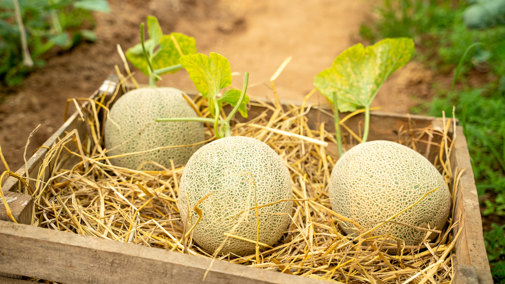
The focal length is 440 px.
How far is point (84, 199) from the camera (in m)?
0.595
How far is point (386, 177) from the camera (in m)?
0.528
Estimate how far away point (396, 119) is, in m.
0.690
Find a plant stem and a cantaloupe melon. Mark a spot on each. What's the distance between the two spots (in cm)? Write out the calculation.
Plant stem: at (191, 119), depth: about 57.1 cm
Cantaloupe melon: at (389, 189), depth: about 52.2 cm
Offset across the image: about 25.6 cm
Depth offset = 57.1 - 52.2 = 4.9 cm
Straight-line distance = sqrt(offset across the image^2 + depth offset^2) = sqrt(25.6^2 + 4.9^2) = 26.1 cm
